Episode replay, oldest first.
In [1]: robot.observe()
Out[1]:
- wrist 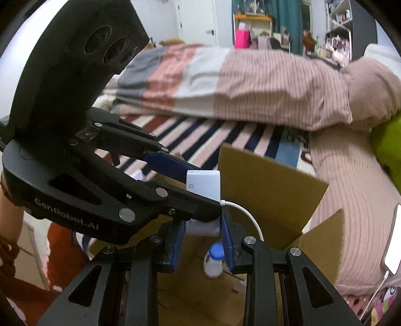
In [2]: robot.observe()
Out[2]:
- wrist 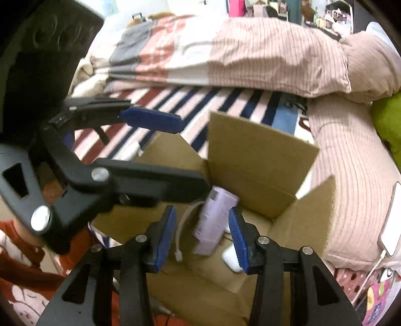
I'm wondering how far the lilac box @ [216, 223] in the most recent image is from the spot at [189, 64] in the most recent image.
approx. 46.8 centimetres
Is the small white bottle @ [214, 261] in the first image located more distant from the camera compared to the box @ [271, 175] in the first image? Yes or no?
yes
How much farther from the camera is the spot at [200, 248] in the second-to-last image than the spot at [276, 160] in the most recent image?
8.0 centimetres
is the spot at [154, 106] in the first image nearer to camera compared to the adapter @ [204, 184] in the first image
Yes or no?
no
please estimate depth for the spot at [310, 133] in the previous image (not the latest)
approx. 40.3 centimetres
